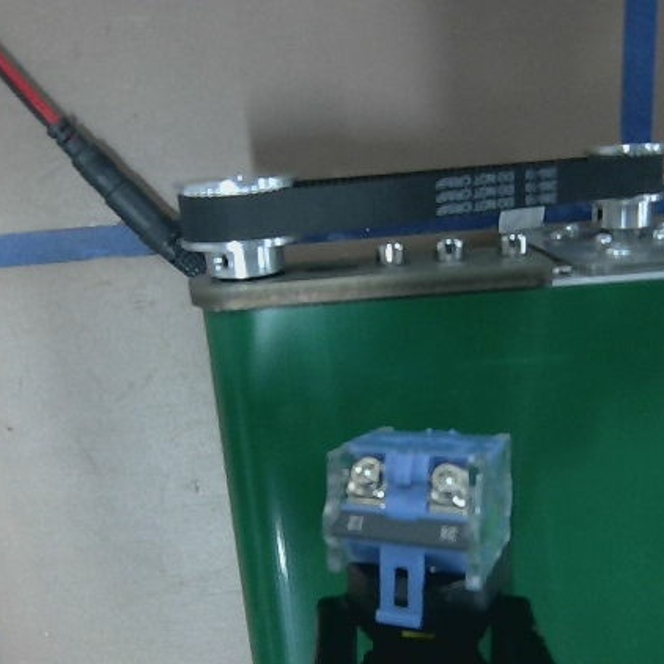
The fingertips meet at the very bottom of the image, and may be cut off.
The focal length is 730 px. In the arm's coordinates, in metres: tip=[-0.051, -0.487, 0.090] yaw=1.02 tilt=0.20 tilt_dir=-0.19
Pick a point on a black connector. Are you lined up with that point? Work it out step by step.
Black connector: pixel (125, 195)
Spot straight below the gripper: (421, 642)
Gap right in the image: about -0.075 m
Gap up in the image: about 0.094 m
Image right, in the arm's axes = (cos(yaw), sin(yaw)) = (cos(1.02), sin(1.02)) = (0.523, 0.852)
Image up, in the arm's axes = (-sin(yaw), cos(yaw)) = (-0.852, 0.523)
Move = gap right * image right + gap up * image up = -0.075 * (0.523, 0.852) + 0.094 * (-0.852, 0.523) = (-0.119, -0.015) m
New position = tip + move = (-0.051, -0.487) + (-0.119, -0.015) = (-0.170, -0.502) m
Distance to move = sqrt((-0.119)^2 + (-0.015)^2) = 0.120 m
Lined up (within 0.02 m)? 0.120 >= 0.02, so no
